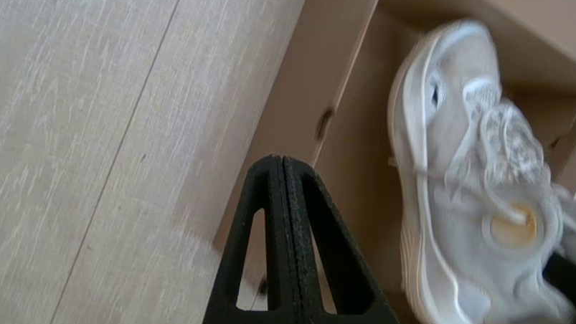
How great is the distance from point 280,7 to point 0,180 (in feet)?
1.05

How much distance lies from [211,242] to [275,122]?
0.15 metres

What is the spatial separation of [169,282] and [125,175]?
127 millimetres

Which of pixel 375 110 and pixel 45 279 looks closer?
pixel 45 279

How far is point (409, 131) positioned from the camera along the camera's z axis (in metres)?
0.44

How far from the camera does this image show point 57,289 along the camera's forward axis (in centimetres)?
43.5

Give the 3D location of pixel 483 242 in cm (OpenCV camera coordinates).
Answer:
(17.1, 7.2, 42.8)

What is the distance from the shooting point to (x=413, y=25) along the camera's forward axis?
0.55 meters

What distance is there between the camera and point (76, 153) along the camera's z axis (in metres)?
0.43

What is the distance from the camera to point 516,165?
0.43 metres

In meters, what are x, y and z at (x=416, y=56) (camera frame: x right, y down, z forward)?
(0.116, -0.095, 0.448)

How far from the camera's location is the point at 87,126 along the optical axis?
426mm

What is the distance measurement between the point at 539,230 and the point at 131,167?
1.212 ft

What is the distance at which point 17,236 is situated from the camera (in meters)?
0.41

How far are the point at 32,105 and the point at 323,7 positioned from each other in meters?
0.28

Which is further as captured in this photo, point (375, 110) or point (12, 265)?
point (375, 110)

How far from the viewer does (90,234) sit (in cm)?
44.2

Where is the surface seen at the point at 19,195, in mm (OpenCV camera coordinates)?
(-249, 30, 408)

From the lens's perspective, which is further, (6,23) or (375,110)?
(375,110)

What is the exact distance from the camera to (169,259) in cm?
48.4

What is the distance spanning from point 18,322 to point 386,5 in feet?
1.62
